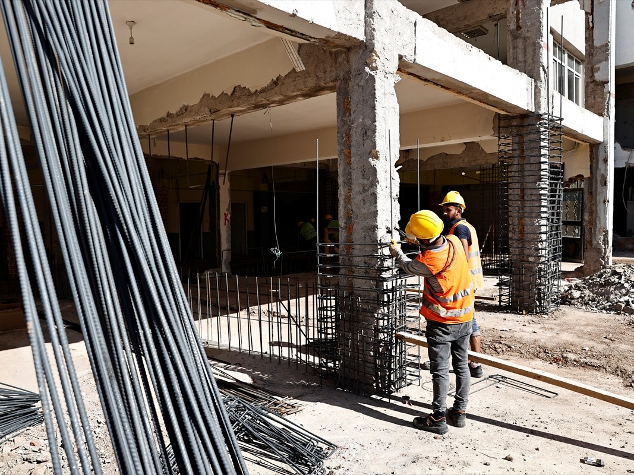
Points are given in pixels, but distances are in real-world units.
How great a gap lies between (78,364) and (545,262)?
294 inches

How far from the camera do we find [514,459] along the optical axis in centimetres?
330

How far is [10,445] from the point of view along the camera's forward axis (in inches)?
133

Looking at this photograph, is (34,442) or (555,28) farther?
(555,28)

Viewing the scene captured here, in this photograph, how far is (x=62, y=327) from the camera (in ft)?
6.11

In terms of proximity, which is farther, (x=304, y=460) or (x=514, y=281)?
(x=514, y=281)

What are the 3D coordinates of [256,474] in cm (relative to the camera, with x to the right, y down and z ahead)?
(-40, 157, 307)

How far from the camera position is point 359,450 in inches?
134

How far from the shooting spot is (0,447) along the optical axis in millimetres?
3332

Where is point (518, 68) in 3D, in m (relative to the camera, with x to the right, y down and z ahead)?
(3.49, -2.93, 8.14)

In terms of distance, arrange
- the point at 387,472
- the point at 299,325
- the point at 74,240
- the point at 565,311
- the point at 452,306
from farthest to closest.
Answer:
the point at 565,311, the point at 299,325, the point at 452,306, the point at 387,472, the point at 74,240

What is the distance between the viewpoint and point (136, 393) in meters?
2.15

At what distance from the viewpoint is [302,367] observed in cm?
530

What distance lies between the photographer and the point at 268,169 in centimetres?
1735

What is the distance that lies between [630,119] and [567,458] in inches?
802

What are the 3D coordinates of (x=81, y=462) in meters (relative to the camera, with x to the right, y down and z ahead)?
(-0.89, 0.86, 1.74)

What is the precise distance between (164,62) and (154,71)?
1.54 feet

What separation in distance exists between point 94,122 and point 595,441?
408cm

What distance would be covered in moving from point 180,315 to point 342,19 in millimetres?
3067

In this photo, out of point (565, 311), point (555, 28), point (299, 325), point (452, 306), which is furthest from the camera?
point (555, 28)

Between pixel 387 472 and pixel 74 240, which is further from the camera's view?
pixel 387 472

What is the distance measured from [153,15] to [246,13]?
6.13 feet

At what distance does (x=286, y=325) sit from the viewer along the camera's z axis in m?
7.15
